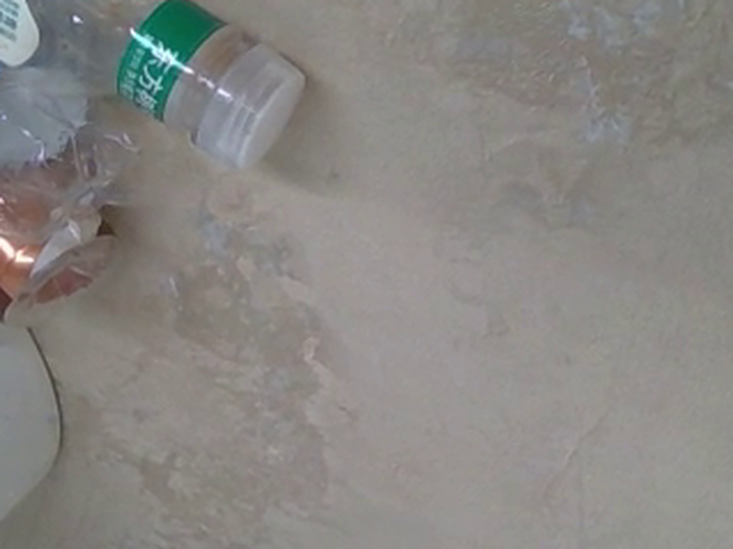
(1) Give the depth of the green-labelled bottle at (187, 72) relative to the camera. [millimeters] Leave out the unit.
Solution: 286
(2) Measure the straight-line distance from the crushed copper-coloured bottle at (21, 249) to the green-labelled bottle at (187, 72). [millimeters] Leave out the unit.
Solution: 109
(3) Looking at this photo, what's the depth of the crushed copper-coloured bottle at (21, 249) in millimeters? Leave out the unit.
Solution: 347
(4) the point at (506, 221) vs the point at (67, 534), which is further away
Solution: point at (67, 534)
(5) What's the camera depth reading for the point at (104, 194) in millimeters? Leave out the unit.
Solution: 385
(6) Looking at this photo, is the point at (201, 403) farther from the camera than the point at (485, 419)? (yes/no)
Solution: yes
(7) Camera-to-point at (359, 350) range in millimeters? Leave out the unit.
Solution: 368
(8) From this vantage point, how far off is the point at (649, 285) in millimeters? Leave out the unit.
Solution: 288
